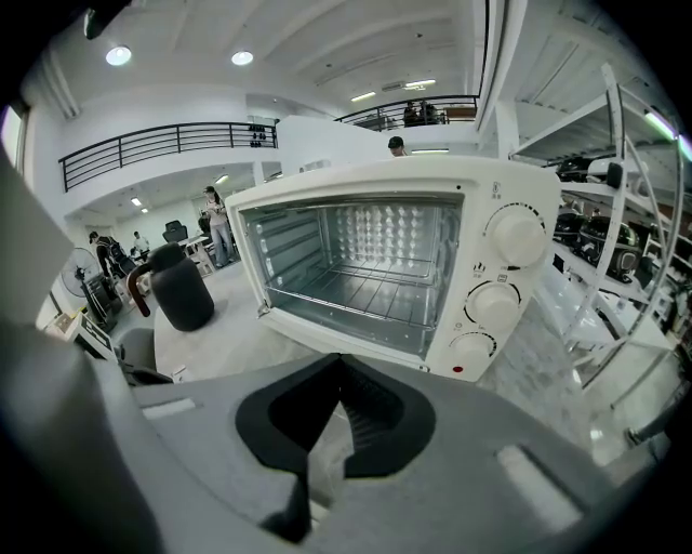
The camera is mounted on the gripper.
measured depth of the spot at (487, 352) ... 131 mm
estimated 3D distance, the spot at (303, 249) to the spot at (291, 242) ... 46 mm
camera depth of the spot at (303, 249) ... 412 mm
